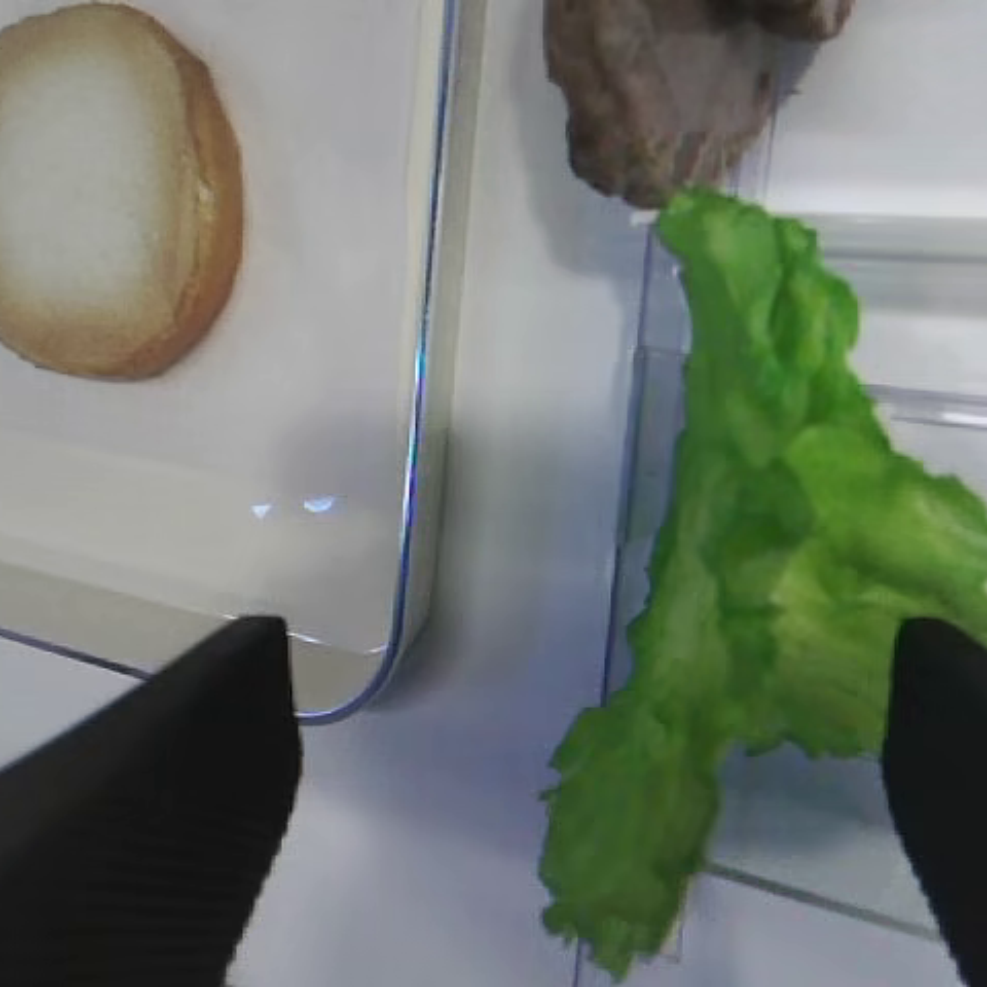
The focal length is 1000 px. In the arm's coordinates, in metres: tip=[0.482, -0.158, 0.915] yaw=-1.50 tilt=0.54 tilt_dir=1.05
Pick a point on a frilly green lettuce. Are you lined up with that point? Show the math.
Frilly green lettuce: pixel (780, 535)
Where the gripper would land: (676, 621)
Gap right in the image ≈ 0.016 m
Gap up in the image ≈ 0.015 m
Image right, in the arm's axes = (cos(yaw), sin(yaw)) = (cos(-1.50), sin(-1.50)) = (0.071, -0.997)
Image up, in the arm's axes = (-sin(yaw), cos(yaw)) = (0.997, 0.071)
Move = gap right × image right + gap up × image up = 0.016 × (0.071, -0.997) + 0.015 × (0.997, 0.071) = (0.016, -0.015) m
Target = tip + move = (0.482, -0.158) + (0.016, -0.015) = (0.498, -0.173) m
Distance to move = √(0.016² + (-0.015)²) = 0.022 m
Lined up (within 0.02 m)? 0.022 ≥ 0.02, so no
